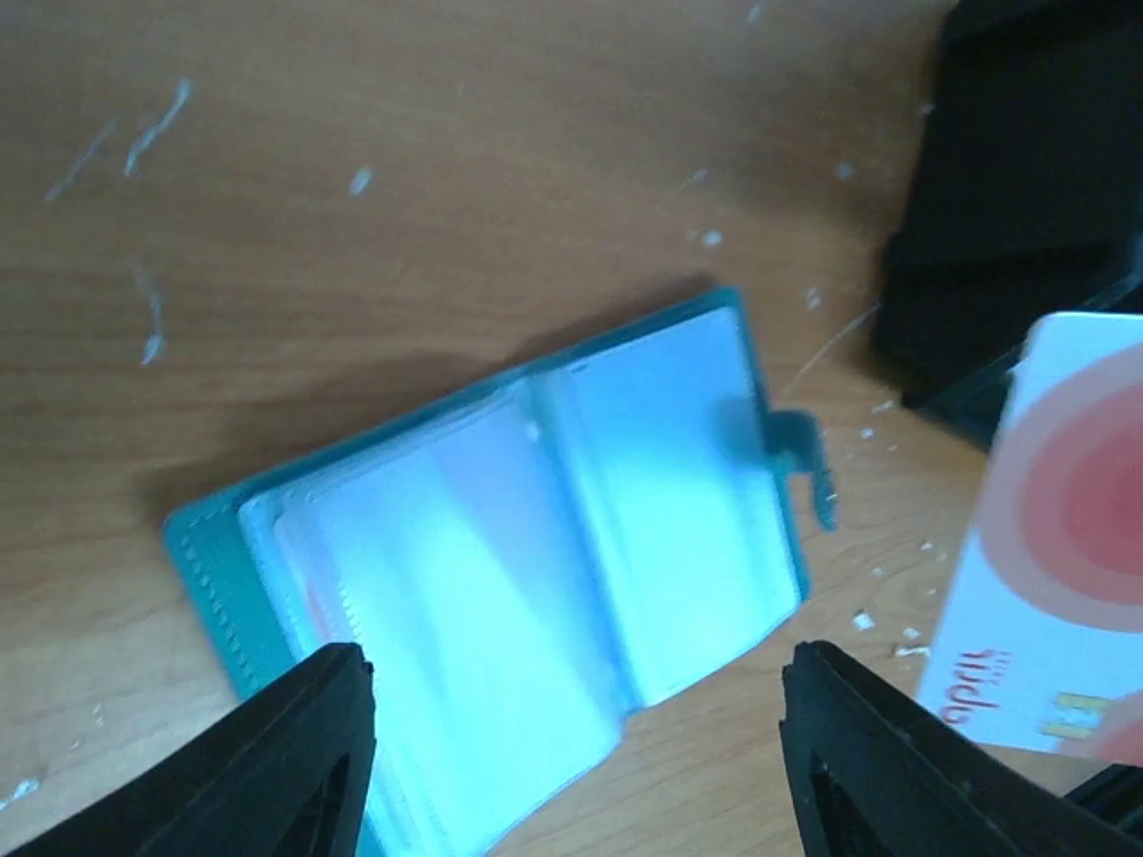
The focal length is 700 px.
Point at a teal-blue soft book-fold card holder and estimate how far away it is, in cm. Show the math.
Pixel: (549, 549)
Opposite edges: (451, 396), (609, 752)
Apparent span = √((609 − 451)² + (752 − 396)²) = 389 px
True span ≈ 9.8 cm
Distance from the camera = focal length × true span / apparent span = 700 × 9.8 / 389 = 17.6 cm
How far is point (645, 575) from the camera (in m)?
0.184
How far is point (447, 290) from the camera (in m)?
0.162
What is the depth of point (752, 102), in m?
0.211
